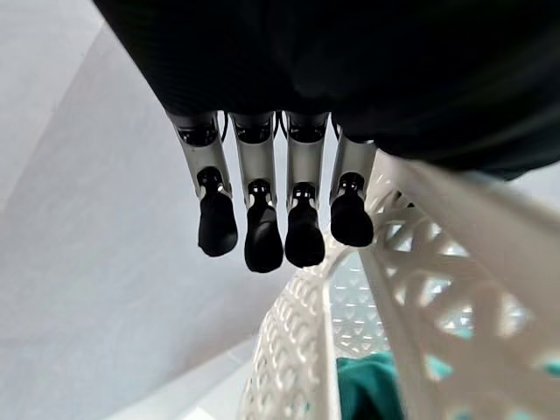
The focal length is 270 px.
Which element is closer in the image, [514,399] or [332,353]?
[514,399]

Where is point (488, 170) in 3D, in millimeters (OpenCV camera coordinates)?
(46, -13, 62)

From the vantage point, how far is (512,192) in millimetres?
62

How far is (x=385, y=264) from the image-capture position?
94 mm

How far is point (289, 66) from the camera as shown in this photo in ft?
0.172

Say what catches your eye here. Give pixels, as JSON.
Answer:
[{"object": "lattice wall", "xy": [454, 244]}]

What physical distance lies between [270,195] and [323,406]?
0.293 ft

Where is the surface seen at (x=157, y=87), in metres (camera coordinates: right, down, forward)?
(-0.029, -0.031, 0.062)

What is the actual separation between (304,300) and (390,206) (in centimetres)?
5.4

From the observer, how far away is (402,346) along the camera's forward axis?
77mm

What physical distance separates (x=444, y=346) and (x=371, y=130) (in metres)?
0.055

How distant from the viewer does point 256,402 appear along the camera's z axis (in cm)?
11.2

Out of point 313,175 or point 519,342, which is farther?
point 313,175

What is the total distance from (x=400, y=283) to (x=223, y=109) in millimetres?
72

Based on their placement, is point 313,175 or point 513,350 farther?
point 313,175

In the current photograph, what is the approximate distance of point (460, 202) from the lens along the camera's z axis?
2.56 inches

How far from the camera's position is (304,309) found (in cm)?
11.8

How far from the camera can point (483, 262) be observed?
0.062 m
